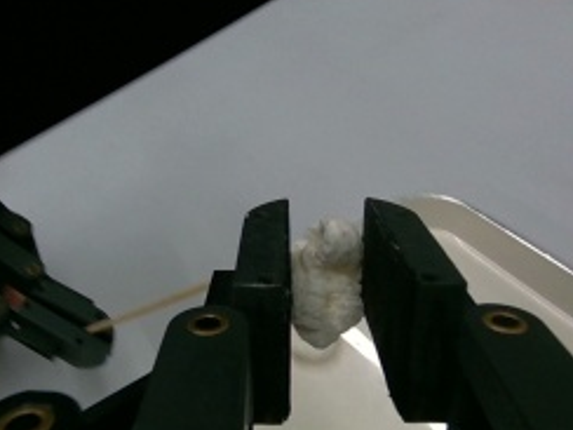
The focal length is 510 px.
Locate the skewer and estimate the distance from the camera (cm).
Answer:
(153, 306), 28.3 cm

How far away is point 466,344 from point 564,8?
368 mm

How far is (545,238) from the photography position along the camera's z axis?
234 millimetres

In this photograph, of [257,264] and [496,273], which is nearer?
[257,264]

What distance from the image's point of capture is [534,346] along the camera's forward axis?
6.4 cm

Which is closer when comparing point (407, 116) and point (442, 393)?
point (442, 393)

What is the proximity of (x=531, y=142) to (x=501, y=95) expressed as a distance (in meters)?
0.05

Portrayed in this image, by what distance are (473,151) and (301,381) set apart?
16.0 centimetres

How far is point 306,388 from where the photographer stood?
0.716 ft

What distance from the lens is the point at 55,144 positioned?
45.1 cm

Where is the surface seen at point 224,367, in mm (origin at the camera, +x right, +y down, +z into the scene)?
(-7, 18, 61)

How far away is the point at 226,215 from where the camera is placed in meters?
0.32

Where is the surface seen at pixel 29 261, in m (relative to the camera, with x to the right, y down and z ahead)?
(-0.116, 0.021, 0.229)

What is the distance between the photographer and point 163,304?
0.926ft

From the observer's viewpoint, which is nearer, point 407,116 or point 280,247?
point 280,247

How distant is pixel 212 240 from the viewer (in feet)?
1.00

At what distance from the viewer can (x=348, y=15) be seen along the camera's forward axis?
45.0cm

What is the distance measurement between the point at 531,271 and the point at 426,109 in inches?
5.72
